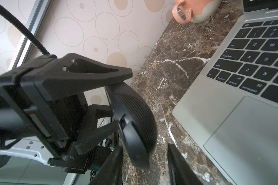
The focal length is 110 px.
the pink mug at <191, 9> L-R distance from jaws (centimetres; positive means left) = -10.9
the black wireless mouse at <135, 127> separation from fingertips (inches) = 1.1
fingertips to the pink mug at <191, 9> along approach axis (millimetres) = 250
